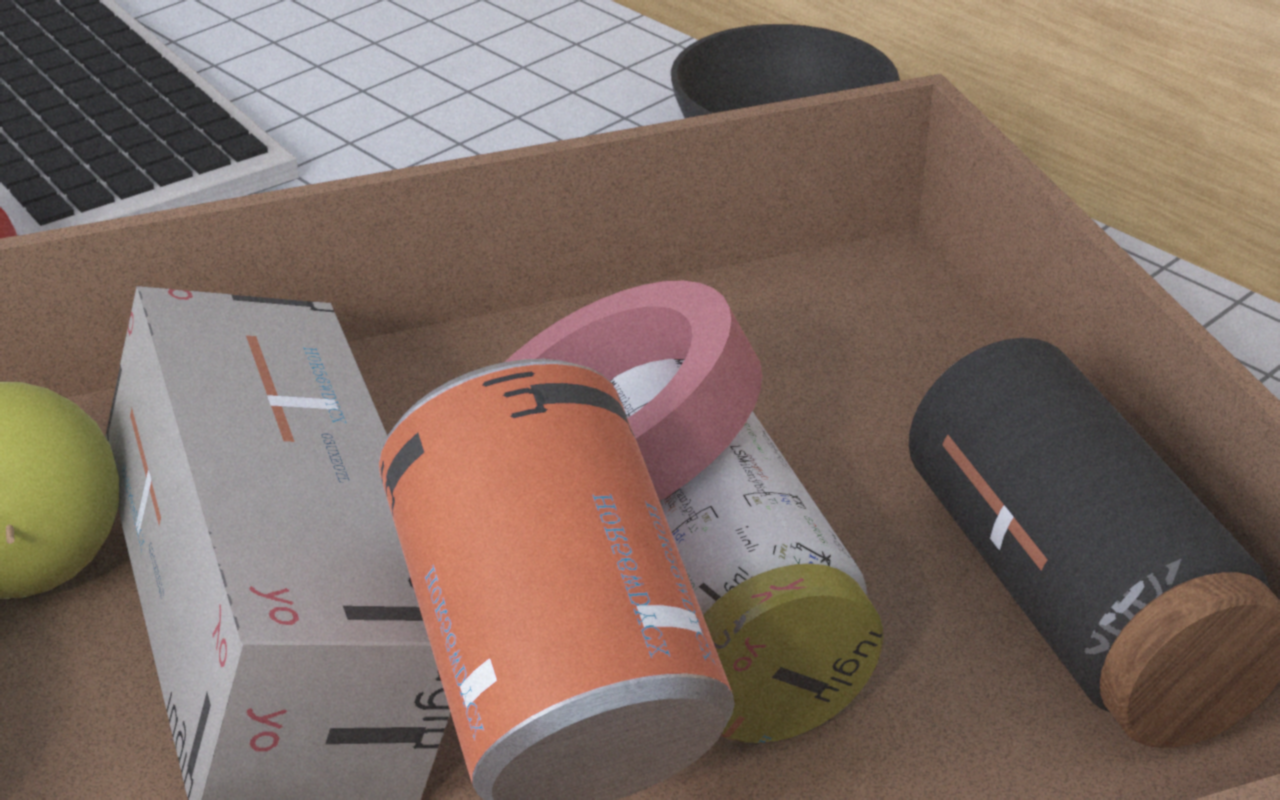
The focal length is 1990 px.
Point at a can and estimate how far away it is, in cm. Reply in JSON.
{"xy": [551, 586], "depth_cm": 52.1}
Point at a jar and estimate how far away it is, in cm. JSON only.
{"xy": [1099, 543], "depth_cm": 62.5}
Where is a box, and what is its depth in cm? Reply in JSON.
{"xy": [270, 554], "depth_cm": 58.9}
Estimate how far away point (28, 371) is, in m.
0.78
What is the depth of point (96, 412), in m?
0.78
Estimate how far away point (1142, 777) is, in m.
0.63
